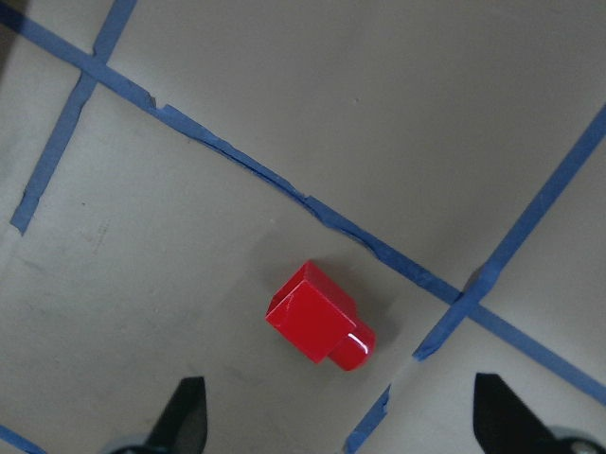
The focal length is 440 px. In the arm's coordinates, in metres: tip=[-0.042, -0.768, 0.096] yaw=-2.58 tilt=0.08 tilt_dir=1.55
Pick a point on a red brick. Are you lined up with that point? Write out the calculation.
Red brick: at (320, 316)
Spot straight below the gripper: (334, 325)
Error right in the image ≈ -0.007 m
Error up in the image ≈ 0.004 m
Image right, in the arm's axes = (cos(yaw), sin(yaw)) = (cos(-2.58), sin(-2.58)) = (-0.846, -0.533)
Image up, in the arm's axes = (-sin(yaw), cos(yaw)) = (0.533, -0.846)
Move = error right × image right + error up × image up = -0.007 × (-0.846, -0.533) + 0.004 × (0.533, -0.846) = (0.008, 0.000) m
New position = tip + move = (-0.042, -0.768) + (0.008, 0.000) = (-0.034, -0.768) m
Distance to move = √(0.008² + 0.000²) = 0.008 m
Lined up (within 0.02 m)? 0.008 < 0.02, so yes
